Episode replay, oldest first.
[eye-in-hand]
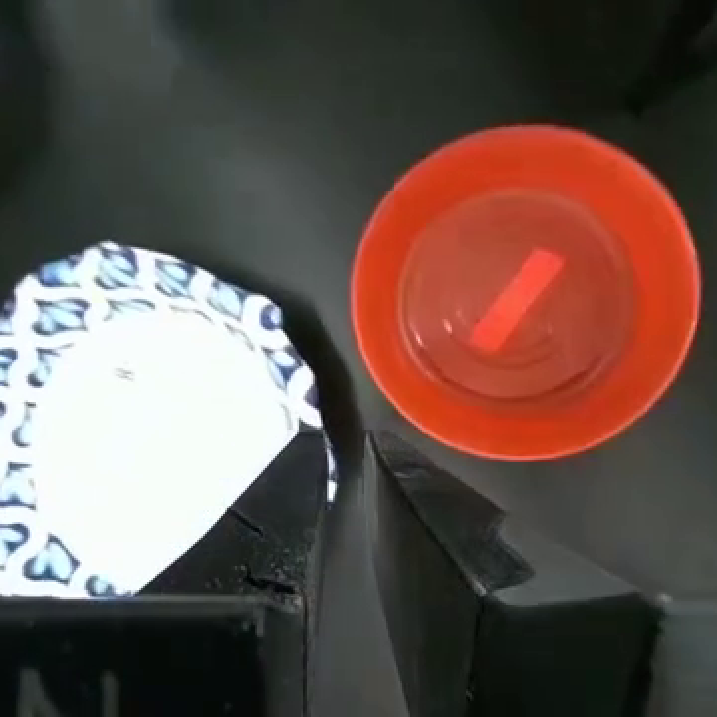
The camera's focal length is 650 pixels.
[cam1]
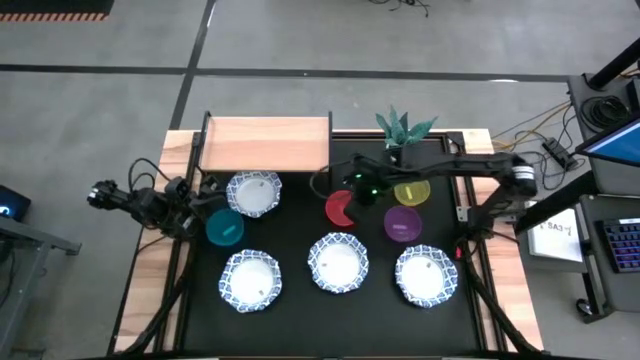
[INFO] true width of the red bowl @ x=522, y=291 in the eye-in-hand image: 0.119 meters
